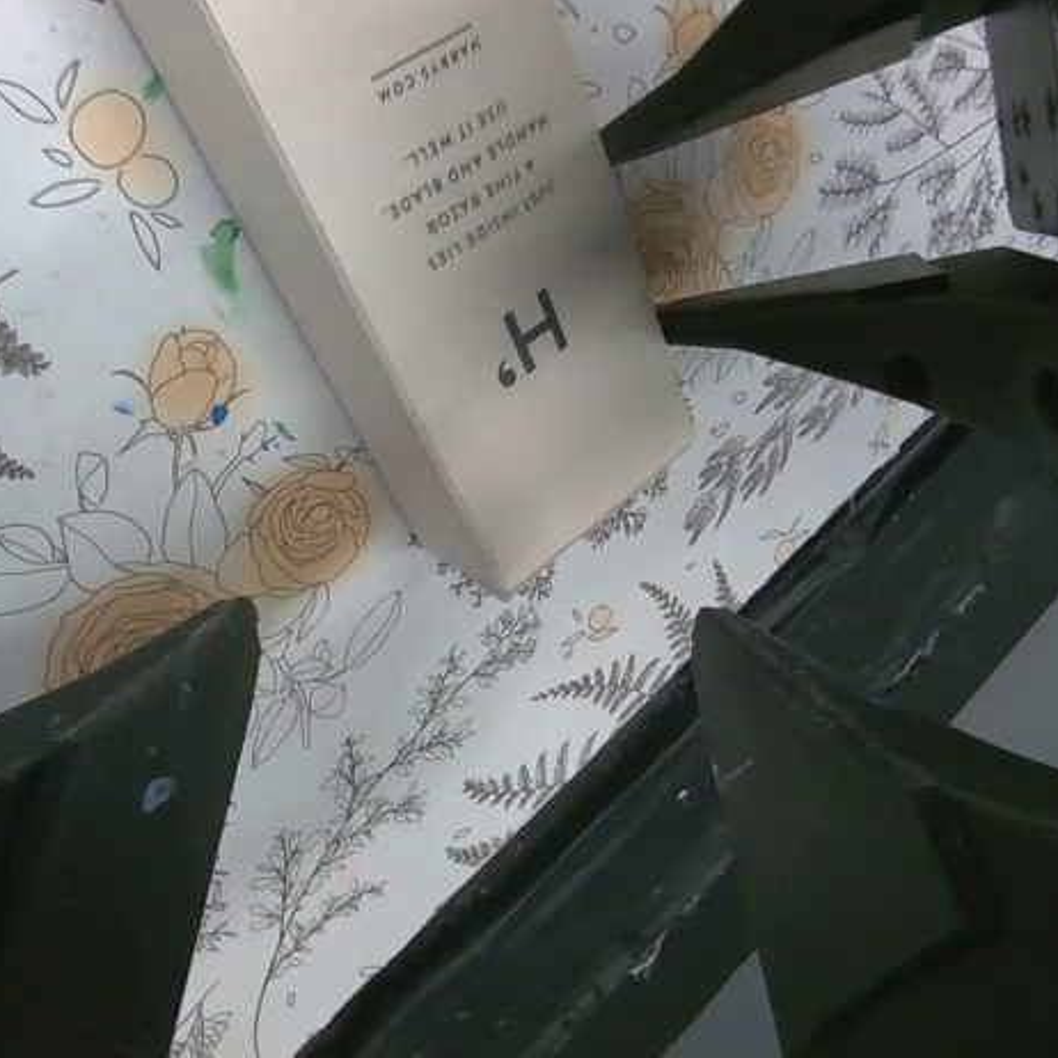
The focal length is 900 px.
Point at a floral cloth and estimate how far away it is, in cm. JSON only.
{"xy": [58, 429], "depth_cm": 15.7}
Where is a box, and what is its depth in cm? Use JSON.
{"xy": [385, 113], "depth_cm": 13.7}
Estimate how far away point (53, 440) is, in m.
0.157
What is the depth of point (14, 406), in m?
0.152
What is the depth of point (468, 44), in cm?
14.0
